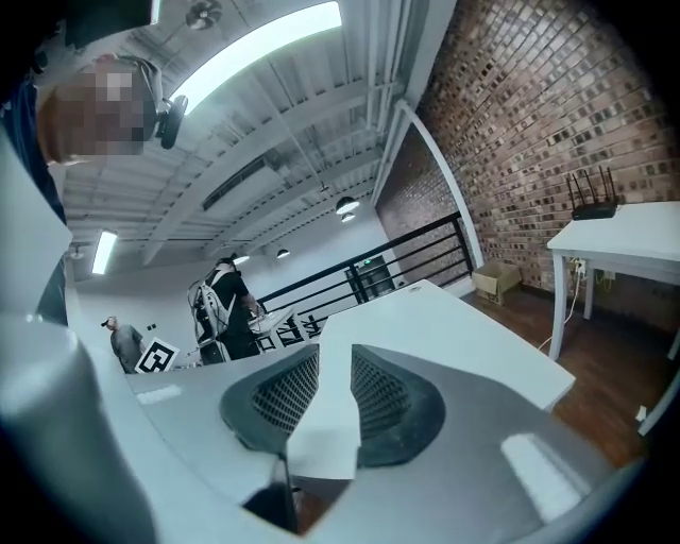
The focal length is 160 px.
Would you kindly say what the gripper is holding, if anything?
Nothing that can be seen
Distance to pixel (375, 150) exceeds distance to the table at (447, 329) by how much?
Something like 2.52 m.
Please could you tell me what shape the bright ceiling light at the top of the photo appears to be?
A long, curved strip
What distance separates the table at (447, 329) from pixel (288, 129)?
Somewhere around 2.17 m.
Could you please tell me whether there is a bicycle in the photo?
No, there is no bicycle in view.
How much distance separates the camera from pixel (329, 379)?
The depth is 0.41 m.
